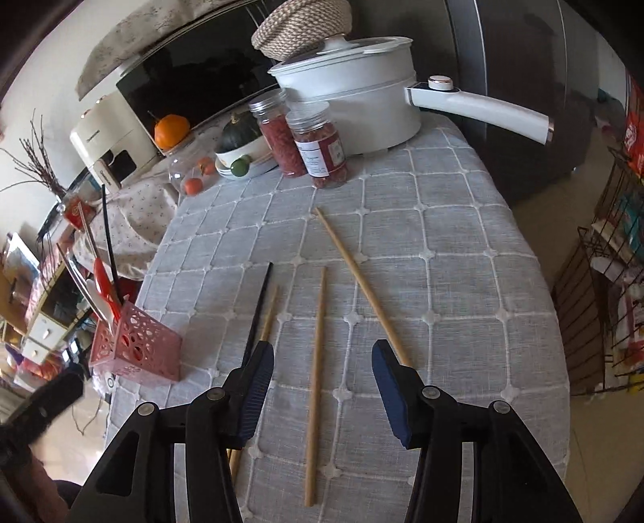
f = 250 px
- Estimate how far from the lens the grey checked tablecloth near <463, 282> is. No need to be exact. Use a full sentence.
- From the viewpoint of this photo, the grey checked tablecloth near <463, 282> is 21 centimetres away.
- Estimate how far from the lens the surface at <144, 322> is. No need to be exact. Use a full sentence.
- From the viewpoint of this photo, the surface at <144, 322> is 23 centimetres away.
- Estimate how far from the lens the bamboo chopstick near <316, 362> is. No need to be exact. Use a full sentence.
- From the viewpoint of this photo, the bamboo chopstick near <316, 362> is 22 centimetres away.
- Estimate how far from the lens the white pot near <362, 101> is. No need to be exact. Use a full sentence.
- From the viewpoint of this photo, the white pot near <362, 101> is 26 centimetres away.
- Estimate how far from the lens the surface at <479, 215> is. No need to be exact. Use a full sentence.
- From the viewpoint of this photo, the surface at <479, 215> is 24 centimetres away.
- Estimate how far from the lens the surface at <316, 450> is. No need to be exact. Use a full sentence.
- From the viewpoint of this photo, the surface at <316, 450> is 17 centimetres away.
